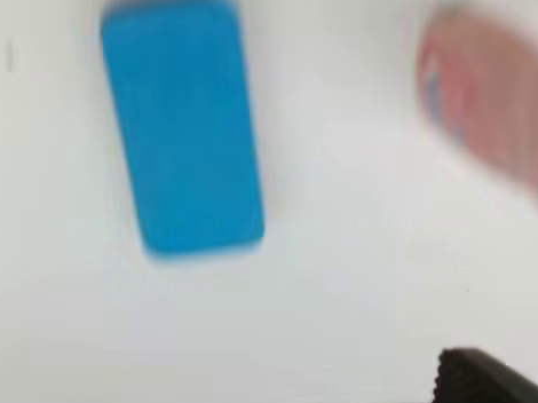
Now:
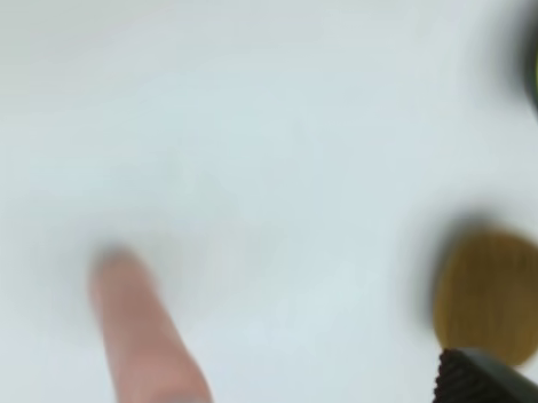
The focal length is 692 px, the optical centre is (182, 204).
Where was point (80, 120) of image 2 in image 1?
out of view
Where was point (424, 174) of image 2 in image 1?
out of view
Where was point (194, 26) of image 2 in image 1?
out of view
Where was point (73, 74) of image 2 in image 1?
out of view
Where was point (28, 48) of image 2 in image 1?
out of view
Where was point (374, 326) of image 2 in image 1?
out of view
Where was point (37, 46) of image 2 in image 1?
out of view
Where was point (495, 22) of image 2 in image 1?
out of view
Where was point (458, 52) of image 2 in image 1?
out of view
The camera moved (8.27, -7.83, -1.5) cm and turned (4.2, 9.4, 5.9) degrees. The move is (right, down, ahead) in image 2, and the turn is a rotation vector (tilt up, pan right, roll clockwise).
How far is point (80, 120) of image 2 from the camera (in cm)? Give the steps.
In image 1: out of view, so can't triangulate
Depth ≈ 28.3 cm
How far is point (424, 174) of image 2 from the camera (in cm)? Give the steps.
In image 1: out of view, so can't triangulate
Depth ≈ 33.7 cm
